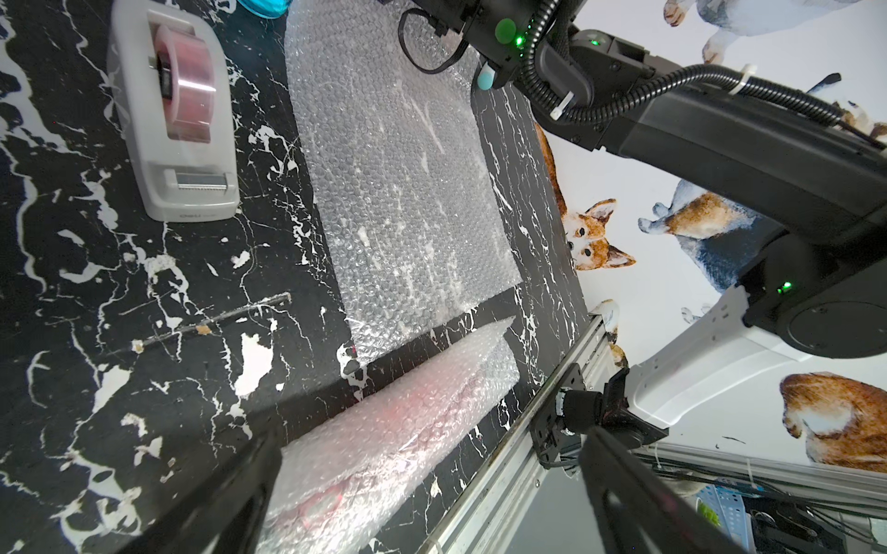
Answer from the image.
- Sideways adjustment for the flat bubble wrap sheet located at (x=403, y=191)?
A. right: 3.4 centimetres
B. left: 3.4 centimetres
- B
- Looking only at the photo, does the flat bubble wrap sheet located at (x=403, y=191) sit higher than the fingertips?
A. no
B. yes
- B
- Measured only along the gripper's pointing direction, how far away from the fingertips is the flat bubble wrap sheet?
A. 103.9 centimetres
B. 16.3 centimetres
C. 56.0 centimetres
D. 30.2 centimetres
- D
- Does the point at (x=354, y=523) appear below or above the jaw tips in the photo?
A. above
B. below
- B
